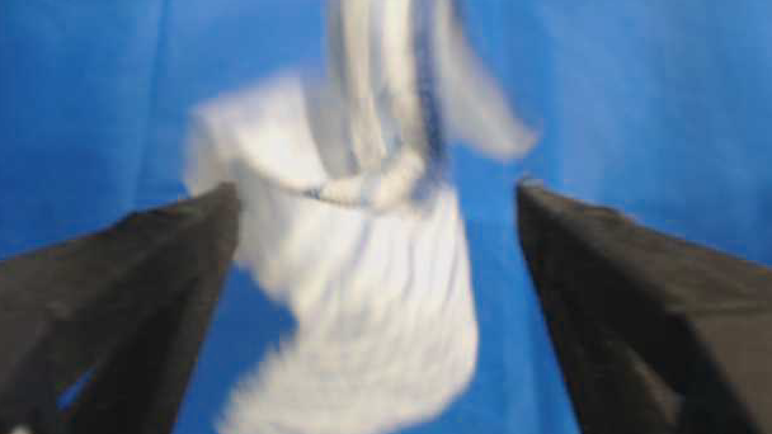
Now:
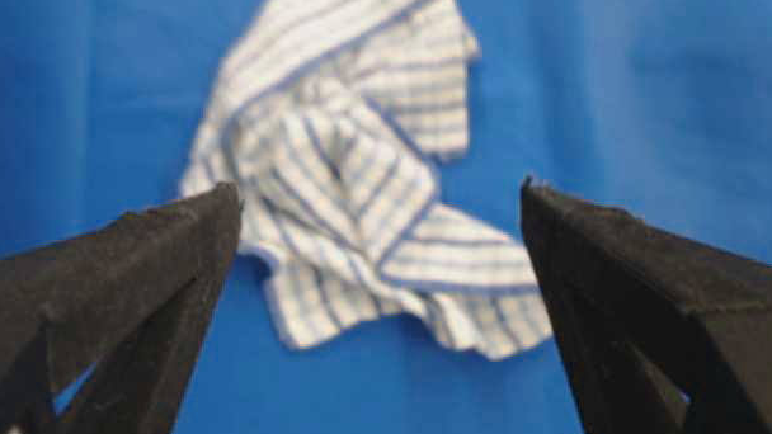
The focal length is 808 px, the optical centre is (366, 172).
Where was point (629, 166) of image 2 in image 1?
hidden
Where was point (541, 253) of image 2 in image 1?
on the gripper
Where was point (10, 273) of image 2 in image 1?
on the gripper
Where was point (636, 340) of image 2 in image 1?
on the gripper
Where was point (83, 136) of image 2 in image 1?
hidden
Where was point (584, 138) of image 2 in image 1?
hidden
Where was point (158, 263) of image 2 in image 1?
on the gripper
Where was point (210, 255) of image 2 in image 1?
on the gripper
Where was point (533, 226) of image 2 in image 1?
on the gripper
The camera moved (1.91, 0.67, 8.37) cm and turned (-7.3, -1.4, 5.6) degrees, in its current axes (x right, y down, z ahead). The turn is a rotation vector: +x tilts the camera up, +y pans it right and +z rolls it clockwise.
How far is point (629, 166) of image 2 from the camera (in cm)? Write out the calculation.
Same point in image 1: hidden, so can't triangulate
Depth by eye ≈ 47.8 cm
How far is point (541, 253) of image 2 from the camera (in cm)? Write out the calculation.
Same point in image 1: it moves with the camera, so can't triangulate
Depth by eye ≈ 14.8 cm
